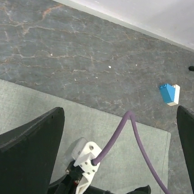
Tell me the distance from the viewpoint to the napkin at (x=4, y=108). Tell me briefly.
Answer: Approximately 14.6 inches.
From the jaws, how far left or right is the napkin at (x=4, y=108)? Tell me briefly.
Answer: Roughly 8.7 inches left.
